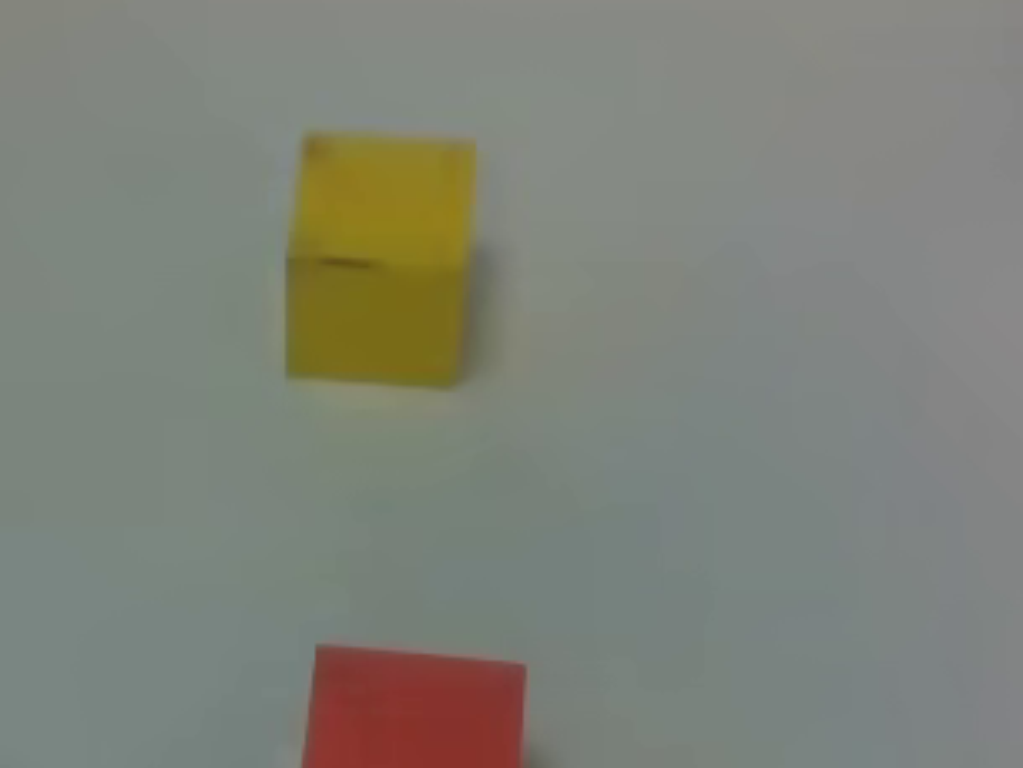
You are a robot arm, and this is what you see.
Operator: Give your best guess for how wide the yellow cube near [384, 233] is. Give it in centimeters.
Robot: ~4.0 centimeters
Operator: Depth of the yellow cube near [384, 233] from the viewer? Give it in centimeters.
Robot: ~45.3 centimeters
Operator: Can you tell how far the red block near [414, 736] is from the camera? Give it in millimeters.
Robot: ~377 millimeters
